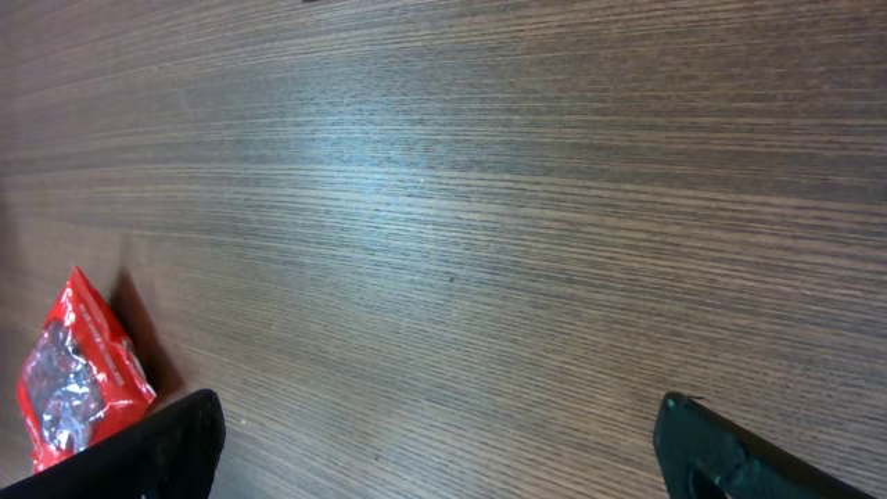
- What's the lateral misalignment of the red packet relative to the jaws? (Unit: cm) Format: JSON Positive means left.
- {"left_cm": 21.1}
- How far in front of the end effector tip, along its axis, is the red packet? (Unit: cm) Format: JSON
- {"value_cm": 13.2}
